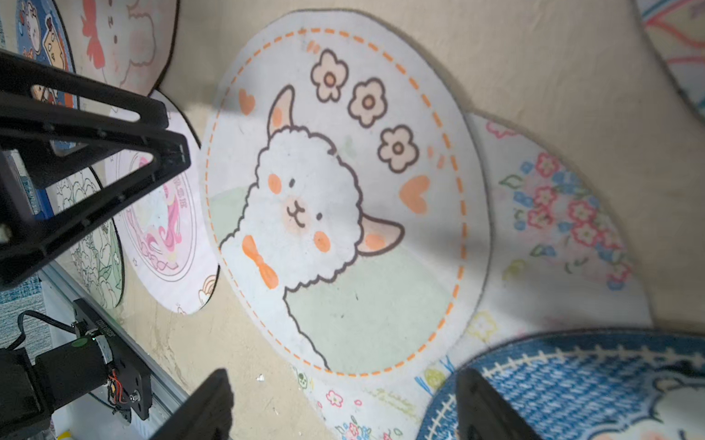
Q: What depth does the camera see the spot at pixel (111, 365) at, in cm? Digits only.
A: 37.5
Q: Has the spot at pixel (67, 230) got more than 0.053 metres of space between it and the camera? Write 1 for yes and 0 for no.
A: 1
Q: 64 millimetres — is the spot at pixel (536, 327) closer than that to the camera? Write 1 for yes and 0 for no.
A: 0
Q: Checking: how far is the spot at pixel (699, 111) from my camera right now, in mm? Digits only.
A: 85
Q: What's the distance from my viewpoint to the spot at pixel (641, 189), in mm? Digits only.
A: 94
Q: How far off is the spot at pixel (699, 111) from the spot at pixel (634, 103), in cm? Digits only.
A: 1.4
